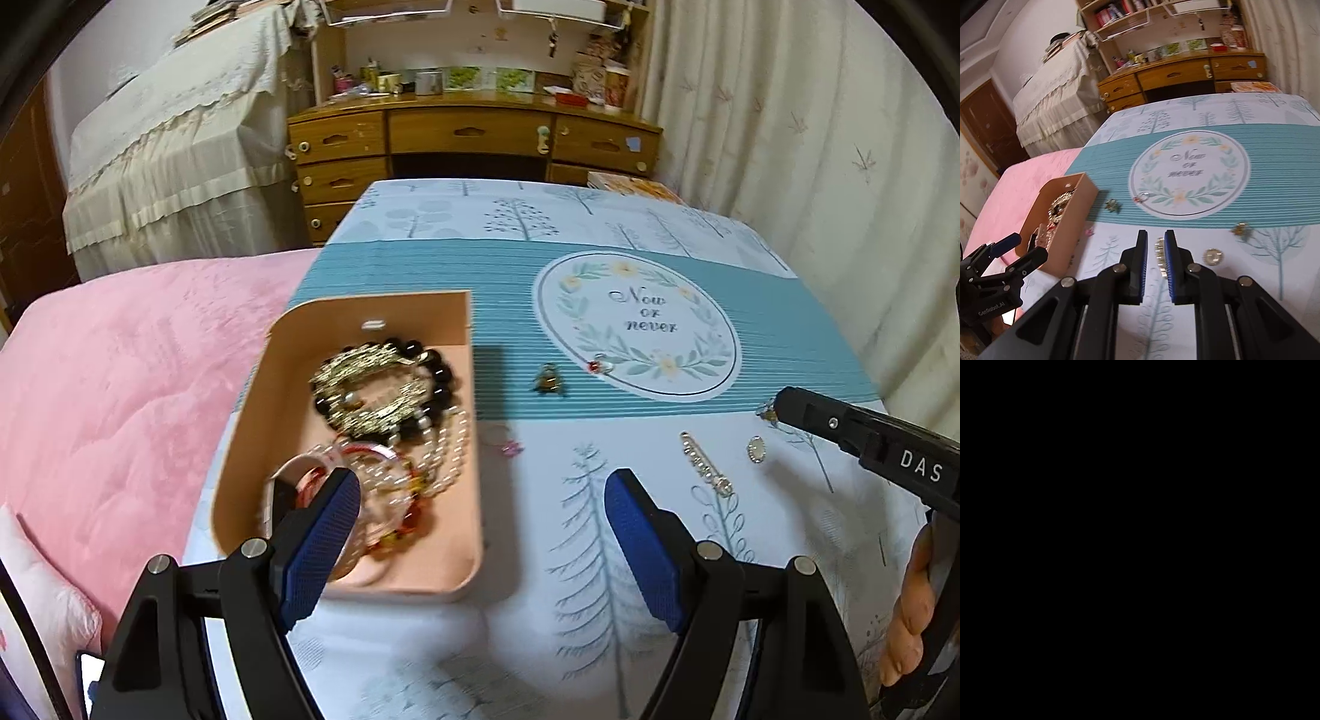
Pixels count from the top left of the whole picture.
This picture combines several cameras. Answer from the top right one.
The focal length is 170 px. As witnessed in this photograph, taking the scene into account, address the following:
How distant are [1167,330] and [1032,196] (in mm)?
831

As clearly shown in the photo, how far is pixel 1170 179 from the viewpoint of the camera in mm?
262

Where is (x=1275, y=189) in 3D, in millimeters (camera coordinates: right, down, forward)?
(178, 11, 172)

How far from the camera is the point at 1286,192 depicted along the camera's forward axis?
0.527ft

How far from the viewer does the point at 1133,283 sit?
0.072m

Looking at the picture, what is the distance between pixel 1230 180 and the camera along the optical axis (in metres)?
0.213

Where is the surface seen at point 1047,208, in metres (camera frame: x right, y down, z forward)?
(-0.205, 0.060, 0.332)

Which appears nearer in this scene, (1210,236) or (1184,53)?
(1210,236)

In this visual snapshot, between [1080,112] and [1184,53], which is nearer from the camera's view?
[1184,53]

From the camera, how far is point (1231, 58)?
68.5 cm

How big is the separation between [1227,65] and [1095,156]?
0.927 m

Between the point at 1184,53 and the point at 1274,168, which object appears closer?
the point at 1274,168

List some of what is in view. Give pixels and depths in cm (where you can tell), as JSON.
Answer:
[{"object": "long rhinestone clip", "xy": [1160, 253]}, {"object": "round brooch", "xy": [1213, 257], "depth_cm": 15.6}, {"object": "ring", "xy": [1142, 197]}, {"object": "dark brooch", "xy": [1112, 205], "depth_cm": 25.8}, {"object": "gold brooch", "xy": [1241, 229], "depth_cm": 15.2}]

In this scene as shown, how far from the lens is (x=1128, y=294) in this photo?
0.218ft

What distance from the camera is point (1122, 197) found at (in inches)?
10.86

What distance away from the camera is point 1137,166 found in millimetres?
316

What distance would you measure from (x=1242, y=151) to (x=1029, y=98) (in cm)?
217.9

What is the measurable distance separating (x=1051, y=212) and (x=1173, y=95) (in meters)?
1.066
